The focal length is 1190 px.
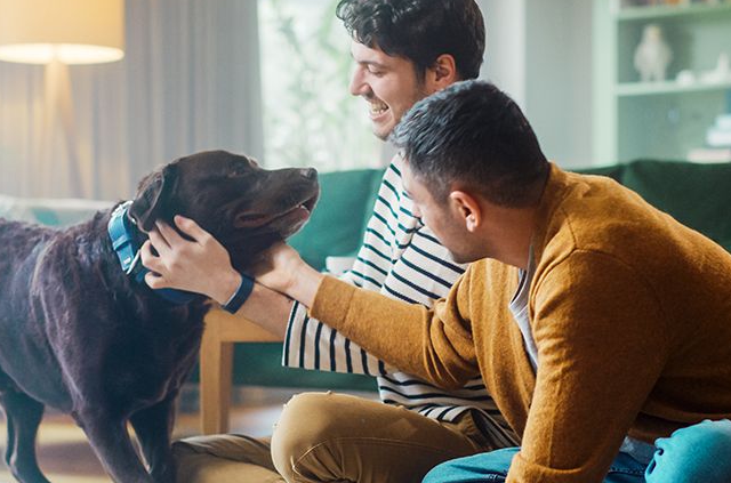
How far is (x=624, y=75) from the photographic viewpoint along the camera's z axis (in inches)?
218

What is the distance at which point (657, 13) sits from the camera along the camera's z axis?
539 centimetres

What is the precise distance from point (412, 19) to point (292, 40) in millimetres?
3888

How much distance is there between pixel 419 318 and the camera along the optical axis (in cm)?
168

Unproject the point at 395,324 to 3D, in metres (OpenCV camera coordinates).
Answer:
(0.04, 0.12, 1.66)

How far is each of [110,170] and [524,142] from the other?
12.5 feet

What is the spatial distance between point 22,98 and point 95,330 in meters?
3.01

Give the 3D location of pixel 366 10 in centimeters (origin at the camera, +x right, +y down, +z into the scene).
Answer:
(0, -35, 183)

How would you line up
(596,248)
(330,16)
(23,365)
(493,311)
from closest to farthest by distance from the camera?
1. (596,248)
2. (493,311)
3. (23,365)
4. (330,16)

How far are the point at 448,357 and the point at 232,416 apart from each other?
109 inches

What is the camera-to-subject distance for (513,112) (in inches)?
52.6

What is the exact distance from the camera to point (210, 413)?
8.76 ft

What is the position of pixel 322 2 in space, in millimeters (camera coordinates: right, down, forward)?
(-204, -1137, 5713)

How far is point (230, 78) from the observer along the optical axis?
5.29 m

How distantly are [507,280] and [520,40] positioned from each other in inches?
176

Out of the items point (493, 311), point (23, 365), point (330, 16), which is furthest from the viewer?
point (330, 16)

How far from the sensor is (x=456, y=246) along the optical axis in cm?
141

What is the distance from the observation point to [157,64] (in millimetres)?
5058

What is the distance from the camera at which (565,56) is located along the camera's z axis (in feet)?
19.9

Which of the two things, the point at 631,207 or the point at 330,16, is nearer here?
the point at 631,207

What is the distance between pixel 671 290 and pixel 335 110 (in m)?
4.50

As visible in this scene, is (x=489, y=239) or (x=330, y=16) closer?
(x=489, y=239)

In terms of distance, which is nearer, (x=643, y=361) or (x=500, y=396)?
(x=643, y=361)
